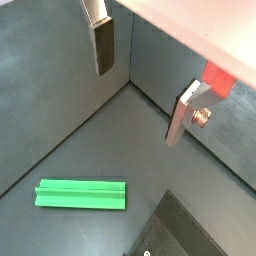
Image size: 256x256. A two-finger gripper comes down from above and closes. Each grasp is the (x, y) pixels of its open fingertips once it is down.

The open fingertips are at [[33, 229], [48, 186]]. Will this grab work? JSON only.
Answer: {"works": false, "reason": "off_balance"}

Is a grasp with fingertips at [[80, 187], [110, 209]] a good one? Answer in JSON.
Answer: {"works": false, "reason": "too_narrow"}

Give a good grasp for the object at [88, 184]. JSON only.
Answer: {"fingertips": [[79, 219], [85, 177]]}

